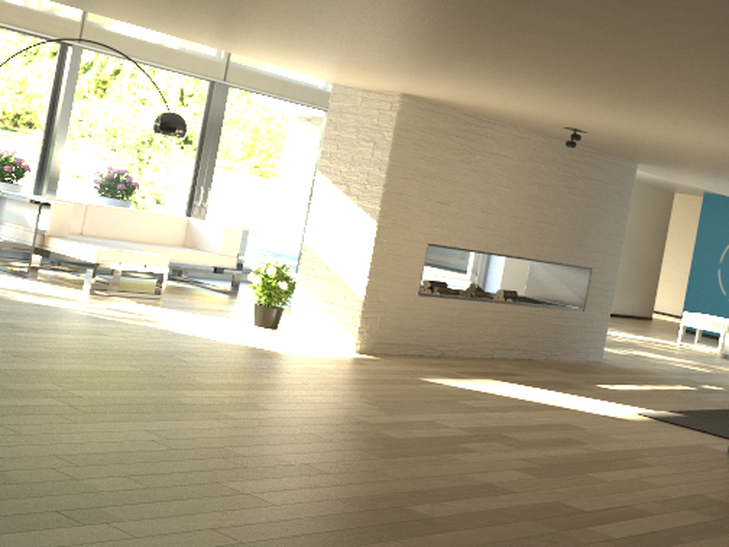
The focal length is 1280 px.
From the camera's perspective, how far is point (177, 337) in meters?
8.63

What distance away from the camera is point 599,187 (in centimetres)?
1179

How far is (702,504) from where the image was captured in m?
6.02

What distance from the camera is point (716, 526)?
18.3ft

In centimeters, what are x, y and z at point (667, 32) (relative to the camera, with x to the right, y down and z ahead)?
(115, -92, 480)

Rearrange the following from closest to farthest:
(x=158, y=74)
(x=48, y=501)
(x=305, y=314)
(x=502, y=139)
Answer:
(x=48, y=501), (x=305, y=314), (x=502, y=139), (x=158, y=74)

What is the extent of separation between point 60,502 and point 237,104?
32.6 feet

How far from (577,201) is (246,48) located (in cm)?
430

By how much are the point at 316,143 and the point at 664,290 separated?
11.5m

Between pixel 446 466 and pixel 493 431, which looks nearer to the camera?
pixel 446 466

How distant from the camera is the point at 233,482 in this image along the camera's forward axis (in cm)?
484

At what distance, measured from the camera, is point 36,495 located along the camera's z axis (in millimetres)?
4201

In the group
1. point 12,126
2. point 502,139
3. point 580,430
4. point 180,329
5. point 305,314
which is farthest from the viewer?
point 12,126

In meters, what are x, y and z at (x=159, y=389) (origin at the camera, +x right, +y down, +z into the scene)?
(-1.03, 0.58, 6.53)

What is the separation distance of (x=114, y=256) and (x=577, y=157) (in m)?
4.14

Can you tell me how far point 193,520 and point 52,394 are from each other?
1926 mm

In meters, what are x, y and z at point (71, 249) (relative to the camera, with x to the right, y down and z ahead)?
(-2.36, -0.20, 10.48)

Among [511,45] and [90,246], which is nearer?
[511,45]

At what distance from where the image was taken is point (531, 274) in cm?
1236

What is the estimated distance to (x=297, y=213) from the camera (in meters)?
14.8

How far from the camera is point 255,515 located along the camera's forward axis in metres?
4.41

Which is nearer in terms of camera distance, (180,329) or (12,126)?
(180,329)

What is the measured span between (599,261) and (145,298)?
13.9ft
